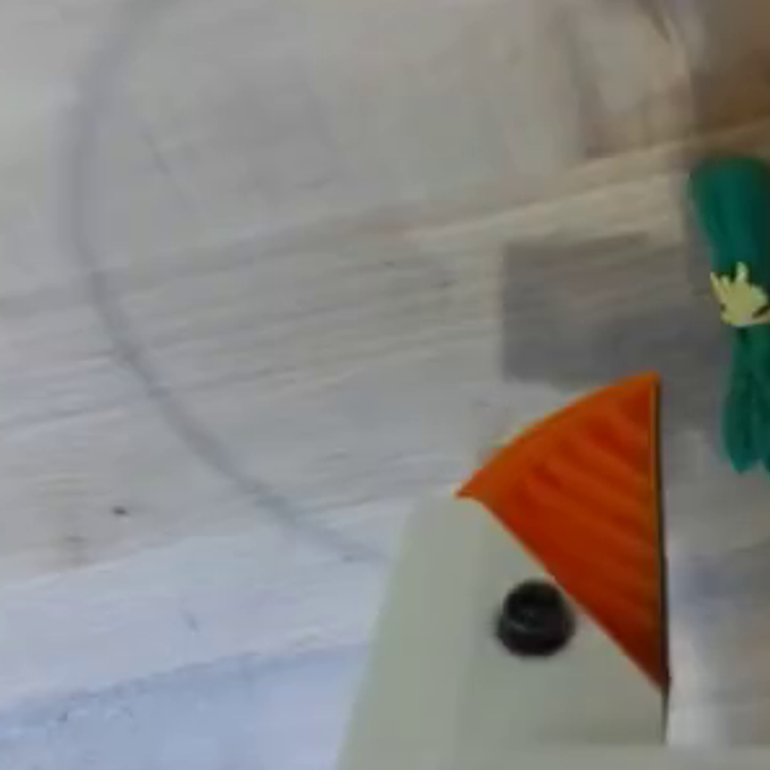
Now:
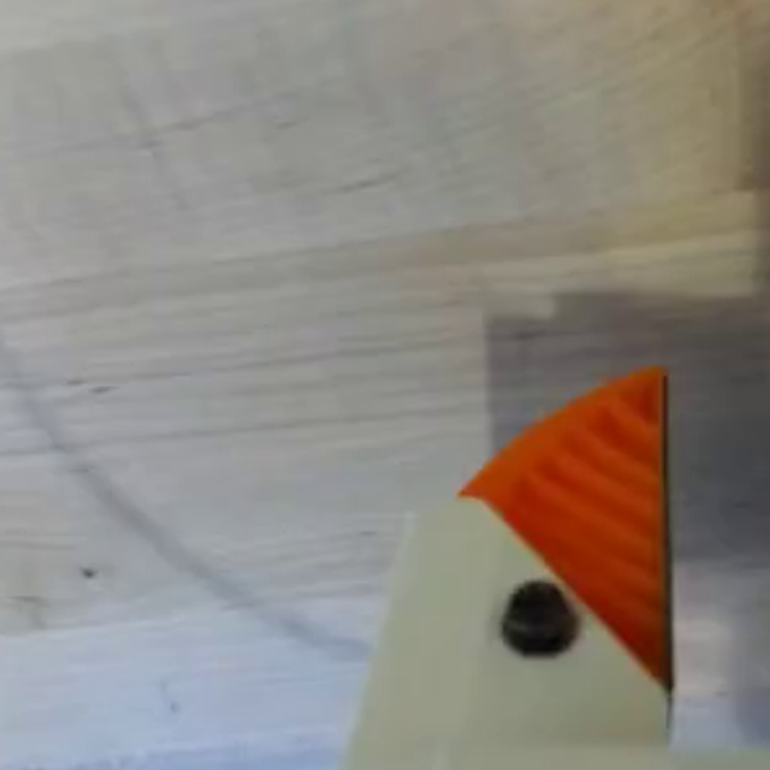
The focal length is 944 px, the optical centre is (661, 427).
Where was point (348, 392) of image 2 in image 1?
[313, 343]
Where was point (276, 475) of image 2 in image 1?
[256, 420]
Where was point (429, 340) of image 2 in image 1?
[373, 294]
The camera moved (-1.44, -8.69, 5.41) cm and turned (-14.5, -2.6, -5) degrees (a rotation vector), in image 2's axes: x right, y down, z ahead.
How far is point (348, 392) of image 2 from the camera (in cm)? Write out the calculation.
Match in image 1: (313, 343)
Lens distortion: small
With the camera's turn undone = (313, 343) rotated by (14.5, 2.6, 5) degrees = (361, 64)
Shift in y = 64 - 392 = -328 px
Pixels from centre = 64 - 427 = -363 px
Depth = (focal length × move down - pixels from centre × move ahead) / shift = (944 × (-8.69) - (-363) × 5.41) / (-328) = (-8203.36 - (-1963.83)) / (-328) = -6239.53 / (-328) = 19.0 cm
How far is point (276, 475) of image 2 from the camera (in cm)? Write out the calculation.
Match in image 1: (256, 420)
Lens distortion: small
With the camera's turn undone = (256, 420) rotated by (14.5, 2.6, 5) degrees = (304, 143)
Shift in y = 143 - 475 = -332 px
Pixels from centre = 143 - 427 = -284 px
Depth = (focal length × move down - pixels from centre × move ahead) / shift = (944 × (-8.69) - (-284) × 5.41) / (-332) = (-8203.36 - (-1536.44)) / (-332) = -6666.92 / (-332) = 20.1 cm
